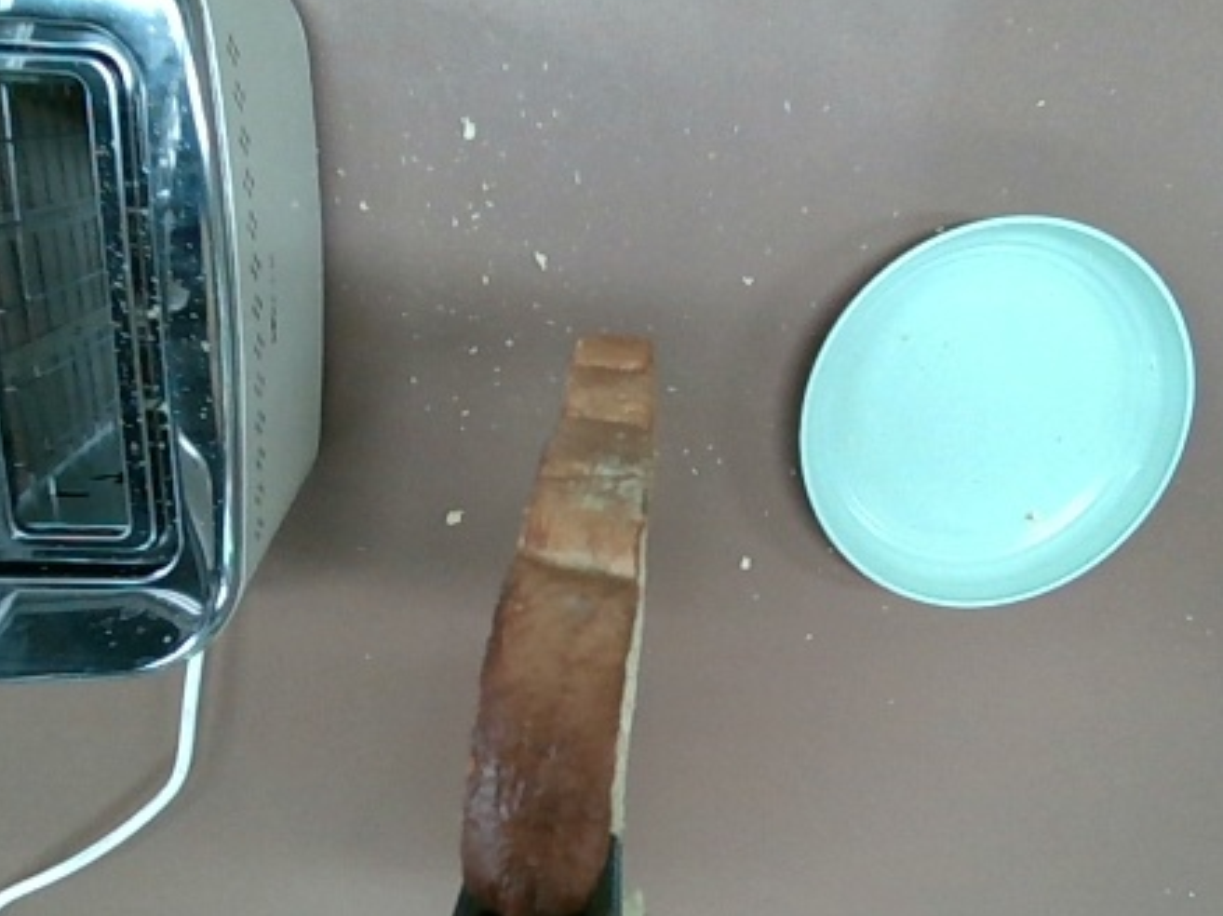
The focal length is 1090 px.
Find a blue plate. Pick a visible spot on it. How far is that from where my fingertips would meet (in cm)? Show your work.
Where the fingertips would meet: pixel (544, 895), depth ≈ 16.4 cm
Blue plate: pixel (998, 406), depth ≈ 54.3 cm
Forward = object depth − fingertip depth = 54.3 − 16.4 = 37.9 cm
Right of the fingertips ≈ 20.4 cm
Down from the fingertips ≈ -10.3 cm
Total distance = √(forward² + right² + down²) = √(37.9² + 20.4² + (-10.3)²) = 44.3 cm
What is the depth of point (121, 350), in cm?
31.9
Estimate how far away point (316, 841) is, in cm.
60.1
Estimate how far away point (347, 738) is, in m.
0.580
